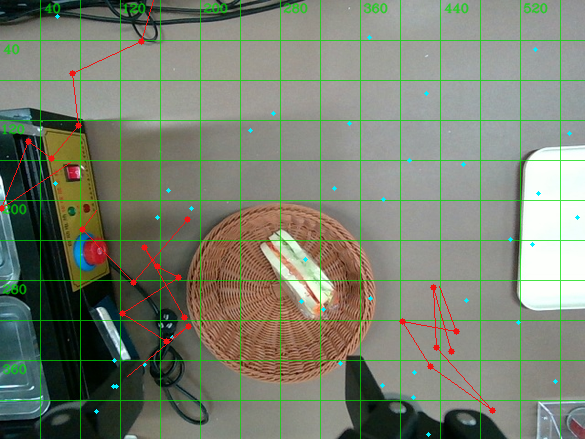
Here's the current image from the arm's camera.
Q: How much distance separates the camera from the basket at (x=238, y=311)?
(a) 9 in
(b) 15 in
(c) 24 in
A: c
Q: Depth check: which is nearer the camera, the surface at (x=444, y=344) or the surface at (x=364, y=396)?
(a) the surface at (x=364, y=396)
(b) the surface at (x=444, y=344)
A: a
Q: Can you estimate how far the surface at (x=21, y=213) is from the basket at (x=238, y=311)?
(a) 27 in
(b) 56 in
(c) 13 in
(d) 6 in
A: c
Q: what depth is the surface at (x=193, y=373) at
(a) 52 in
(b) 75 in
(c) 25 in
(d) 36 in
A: c
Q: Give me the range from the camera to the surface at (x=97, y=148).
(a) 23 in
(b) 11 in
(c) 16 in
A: a
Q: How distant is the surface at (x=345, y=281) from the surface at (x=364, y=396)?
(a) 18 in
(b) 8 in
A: a
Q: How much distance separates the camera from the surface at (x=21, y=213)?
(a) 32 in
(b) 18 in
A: b
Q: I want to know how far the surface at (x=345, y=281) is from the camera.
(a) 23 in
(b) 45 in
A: a
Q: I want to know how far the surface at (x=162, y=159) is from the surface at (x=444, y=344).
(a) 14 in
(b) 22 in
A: b
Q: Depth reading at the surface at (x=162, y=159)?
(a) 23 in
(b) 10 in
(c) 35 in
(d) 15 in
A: a
